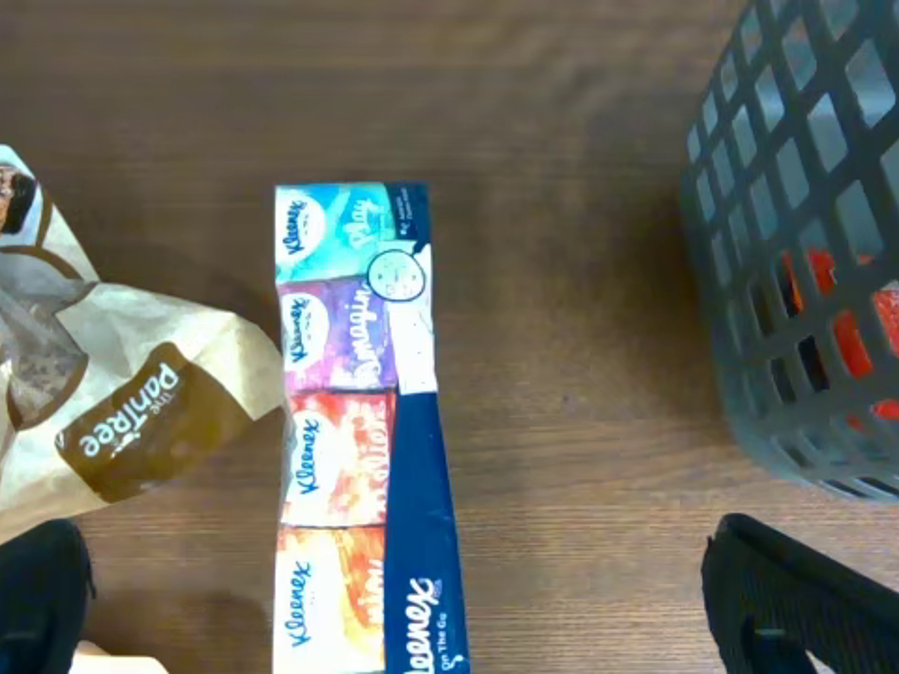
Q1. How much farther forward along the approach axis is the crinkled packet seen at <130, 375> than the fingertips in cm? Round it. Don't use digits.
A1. Sixteen centimetres.

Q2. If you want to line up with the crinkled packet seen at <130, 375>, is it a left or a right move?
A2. Left.

